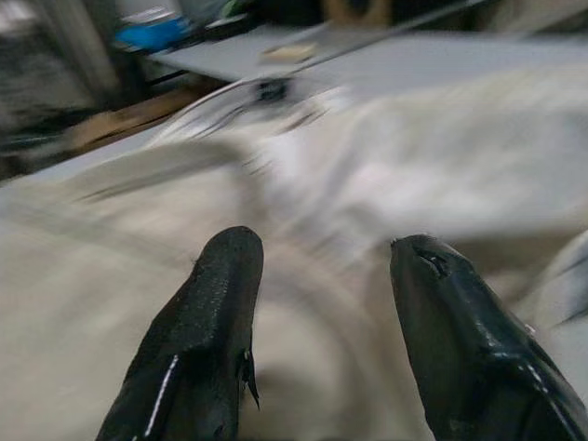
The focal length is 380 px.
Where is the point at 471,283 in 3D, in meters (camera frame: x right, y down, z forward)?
(0.032, 0.011, 0.068)

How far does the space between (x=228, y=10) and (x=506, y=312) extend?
1.095m

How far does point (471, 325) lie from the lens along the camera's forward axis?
62mm

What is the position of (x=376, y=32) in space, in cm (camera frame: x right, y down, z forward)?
(18.2, -41.7, 82.9)

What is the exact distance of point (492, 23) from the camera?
34.44 inches

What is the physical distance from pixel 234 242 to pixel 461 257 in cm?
4.9

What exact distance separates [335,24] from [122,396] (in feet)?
3.178

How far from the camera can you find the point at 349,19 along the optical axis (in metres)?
0.869

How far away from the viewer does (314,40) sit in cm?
85.1

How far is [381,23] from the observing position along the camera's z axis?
2.723 feet

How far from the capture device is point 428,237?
84 millimetres

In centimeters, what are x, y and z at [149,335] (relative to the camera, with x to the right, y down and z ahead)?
(-2.4, 1.9, 6.4)

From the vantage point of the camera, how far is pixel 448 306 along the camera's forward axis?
6.6 centimetres

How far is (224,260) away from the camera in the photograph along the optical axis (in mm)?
78

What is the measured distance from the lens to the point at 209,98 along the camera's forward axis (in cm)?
39.5
